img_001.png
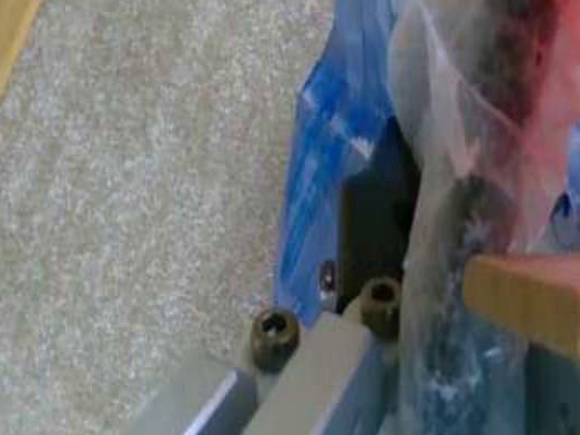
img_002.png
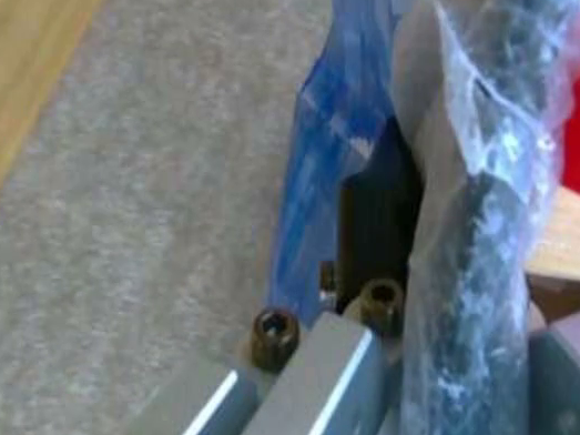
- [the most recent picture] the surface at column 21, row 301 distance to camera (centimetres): 42.5
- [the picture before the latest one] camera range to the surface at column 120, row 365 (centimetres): 40.3
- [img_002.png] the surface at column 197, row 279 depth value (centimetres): 41.9
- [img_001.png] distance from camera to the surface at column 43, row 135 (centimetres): 42.1
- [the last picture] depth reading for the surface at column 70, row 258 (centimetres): 42.5
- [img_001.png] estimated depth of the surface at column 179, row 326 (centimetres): 39.9
